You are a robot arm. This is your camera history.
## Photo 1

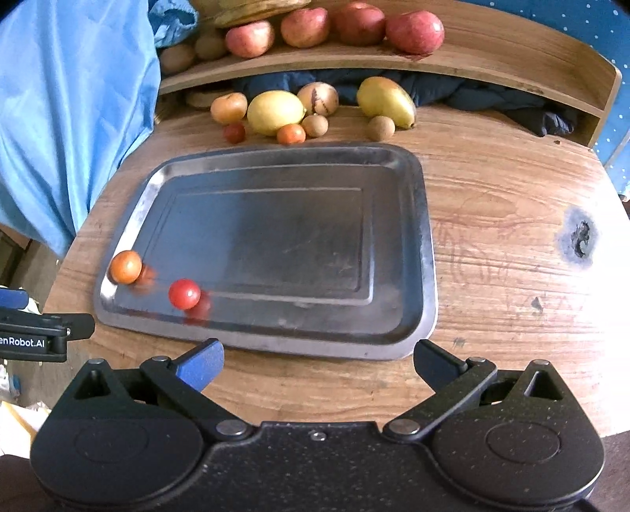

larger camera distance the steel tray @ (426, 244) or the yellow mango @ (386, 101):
yellow mango
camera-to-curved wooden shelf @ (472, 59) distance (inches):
10.0
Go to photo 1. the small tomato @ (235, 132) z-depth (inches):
12.1
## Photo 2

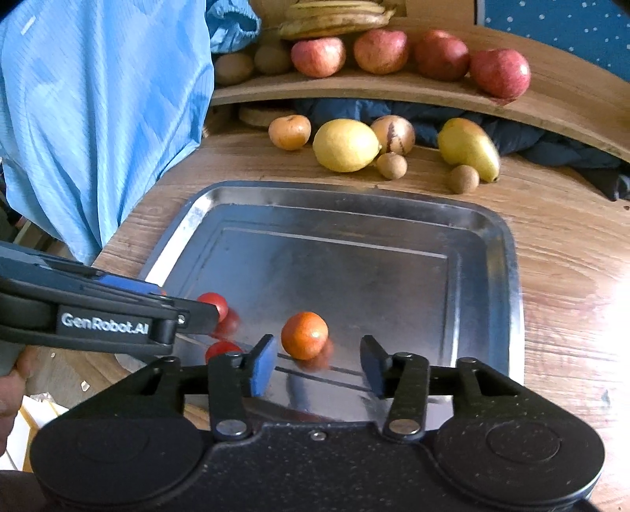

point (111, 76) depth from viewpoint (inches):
8.7
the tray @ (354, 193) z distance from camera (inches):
9.6
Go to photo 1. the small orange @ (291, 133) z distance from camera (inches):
10.9
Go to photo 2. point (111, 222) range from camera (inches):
11.6
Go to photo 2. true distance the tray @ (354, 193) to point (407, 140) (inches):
3.7
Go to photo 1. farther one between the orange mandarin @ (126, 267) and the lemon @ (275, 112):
lemon
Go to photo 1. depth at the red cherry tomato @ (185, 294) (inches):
8.2
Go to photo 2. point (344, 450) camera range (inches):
2.0
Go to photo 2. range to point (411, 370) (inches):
3.3
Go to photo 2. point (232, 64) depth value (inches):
12.5
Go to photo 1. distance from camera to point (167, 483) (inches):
1.4
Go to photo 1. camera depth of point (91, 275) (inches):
10.1
